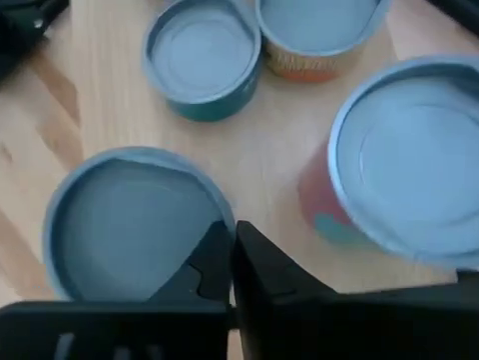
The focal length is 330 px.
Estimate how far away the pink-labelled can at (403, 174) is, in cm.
9.4
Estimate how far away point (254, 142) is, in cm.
17.9
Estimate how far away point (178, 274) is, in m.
0.069
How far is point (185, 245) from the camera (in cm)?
11.5
